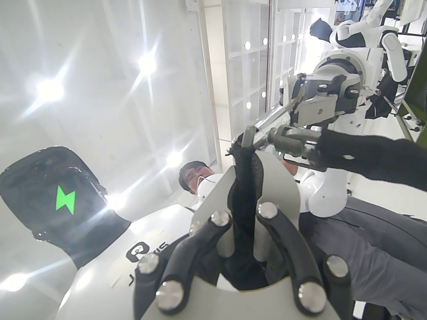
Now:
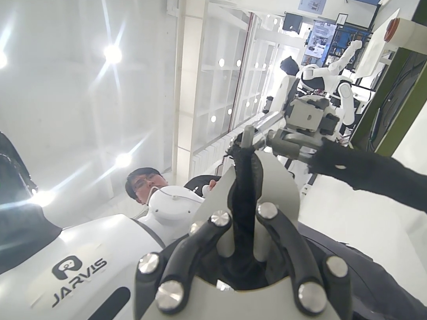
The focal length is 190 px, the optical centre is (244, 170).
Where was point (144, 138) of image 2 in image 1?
[188, 137]
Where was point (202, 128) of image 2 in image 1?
[239, 116]
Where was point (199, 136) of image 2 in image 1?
[238, 125]
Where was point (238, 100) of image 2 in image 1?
[270, 80]
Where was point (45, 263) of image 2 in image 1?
[120, 250]
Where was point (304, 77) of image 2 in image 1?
[340, 37]
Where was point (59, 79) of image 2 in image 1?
[109, 97]
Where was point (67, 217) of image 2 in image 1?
[136, 213]
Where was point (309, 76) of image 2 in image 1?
[344, 35]
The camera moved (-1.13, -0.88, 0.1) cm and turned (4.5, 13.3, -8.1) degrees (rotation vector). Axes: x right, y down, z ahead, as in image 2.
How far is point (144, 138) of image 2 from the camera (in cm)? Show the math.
Match in image 1: (188, 137)
Lens distortion: small
Corrected for the turn = (188, 137) rotated by (-4.5, -13.3, 8.1) degrees = (142, 138)
Parallax in x = 142 - 144 = -2 px, too small to triangulate
Depth by eye ~ 471.5 cm
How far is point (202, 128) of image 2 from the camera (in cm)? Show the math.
Match in image 1: (239, 116)
Lens distortion: small
Corrected for the turn = (239, 116) rotated by (-4.5, -13.3, 8.1) degrees = (201, 127)
Parallax in x = 201 - 202 = -1 px, too small to triangulate
Depth by eye ~ 611.6 cm
